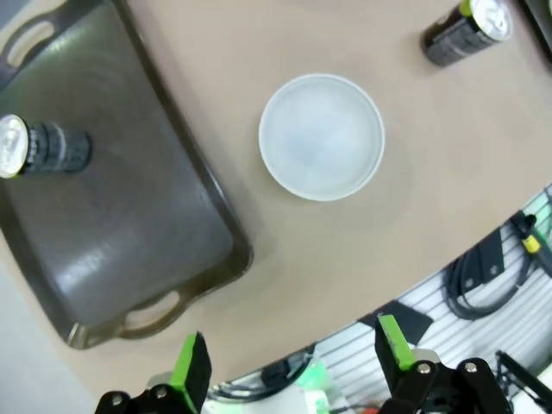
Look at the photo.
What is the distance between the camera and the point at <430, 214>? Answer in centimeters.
31.5 cm

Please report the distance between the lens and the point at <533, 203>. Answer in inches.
17.6 in

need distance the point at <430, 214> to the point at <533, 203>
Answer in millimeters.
354 mm

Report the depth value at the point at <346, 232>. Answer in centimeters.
31.9 cm

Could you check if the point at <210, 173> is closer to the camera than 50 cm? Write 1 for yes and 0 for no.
1

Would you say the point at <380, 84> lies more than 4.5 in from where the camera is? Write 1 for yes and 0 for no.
1

